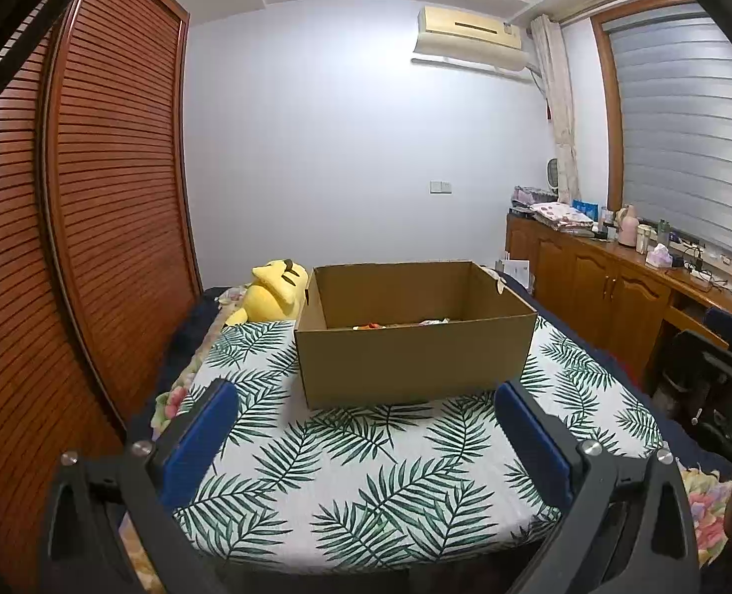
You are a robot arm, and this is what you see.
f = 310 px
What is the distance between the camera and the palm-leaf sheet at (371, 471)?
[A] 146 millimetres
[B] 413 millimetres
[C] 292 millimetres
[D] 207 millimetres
[C] 292 millimetres
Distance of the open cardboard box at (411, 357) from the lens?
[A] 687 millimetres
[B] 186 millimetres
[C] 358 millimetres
[C] 358 millimetres
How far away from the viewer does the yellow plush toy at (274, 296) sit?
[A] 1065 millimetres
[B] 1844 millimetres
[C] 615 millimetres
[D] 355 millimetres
[A] 1065 millimetres
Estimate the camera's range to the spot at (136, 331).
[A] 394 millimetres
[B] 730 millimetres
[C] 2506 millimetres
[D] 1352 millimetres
[B] 730 millimetres
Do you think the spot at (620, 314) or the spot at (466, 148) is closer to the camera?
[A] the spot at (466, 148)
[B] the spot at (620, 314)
[B] the spot at (620, 314)
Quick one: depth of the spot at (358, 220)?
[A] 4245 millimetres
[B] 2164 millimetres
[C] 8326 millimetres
[B] 2164 millimetres
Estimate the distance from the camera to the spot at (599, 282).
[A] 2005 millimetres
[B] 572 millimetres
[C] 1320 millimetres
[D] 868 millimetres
[C] 1320 millimetres
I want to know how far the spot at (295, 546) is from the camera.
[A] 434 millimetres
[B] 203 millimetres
[B] 203 millimetres
